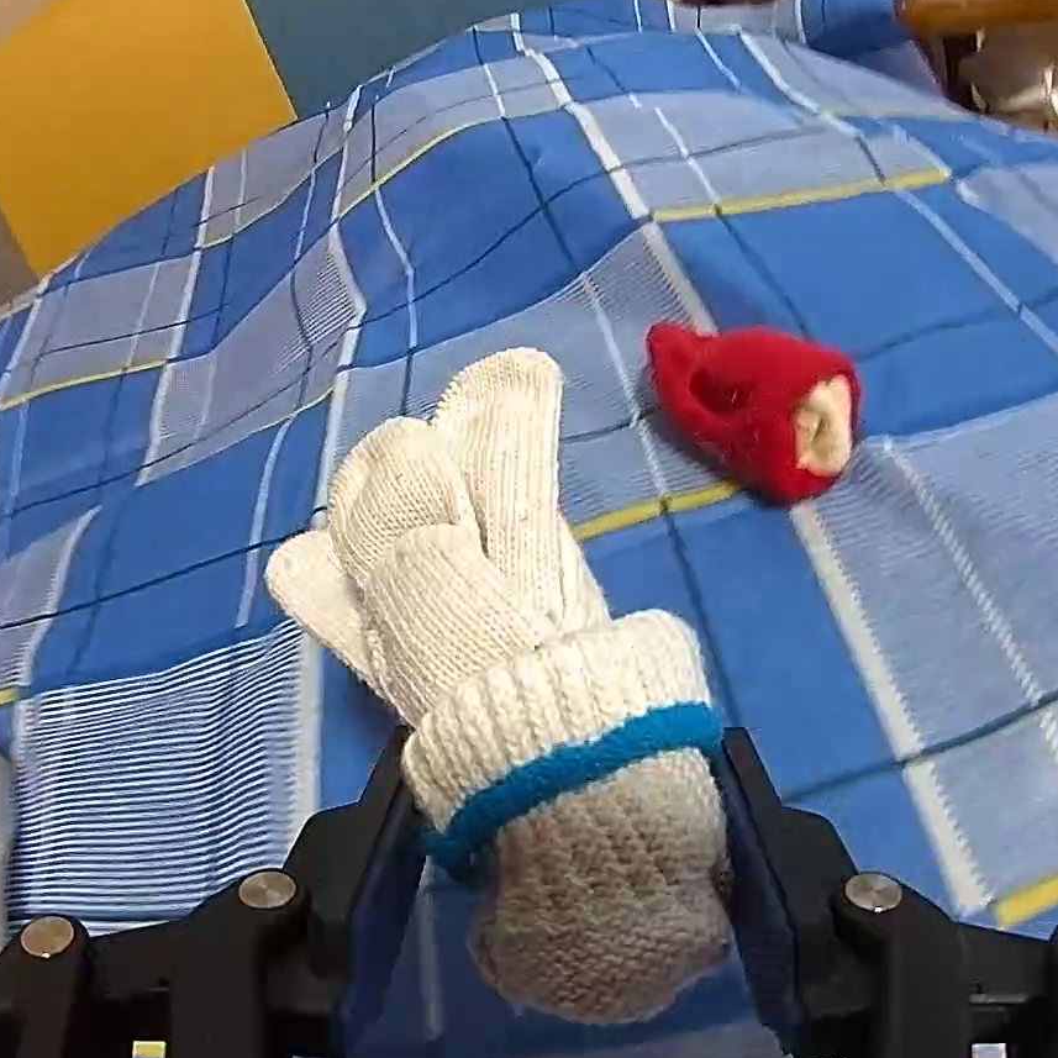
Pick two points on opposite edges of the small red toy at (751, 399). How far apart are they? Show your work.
True span ≈ 5.4 cm
Edge pixels: (745, 488), (756, 327)
Span in the image = √((756 − 745)² + (488 − 327)²) = 161 px
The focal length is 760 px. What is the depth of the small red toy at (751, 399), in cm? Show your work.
Depth = focal length × true span / span in the image = 760 × 5.4 / 161 = 25.5 cm
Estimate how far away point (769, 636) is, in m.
0.214
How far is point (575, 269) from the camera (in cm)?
35.4
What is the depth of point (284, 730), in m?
0.239
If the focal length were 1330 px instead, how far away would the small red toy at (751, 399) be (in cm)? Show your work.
Depth = focal length × true span / span in the image = 1330 × 5.4 / 161 = 44.6 cm
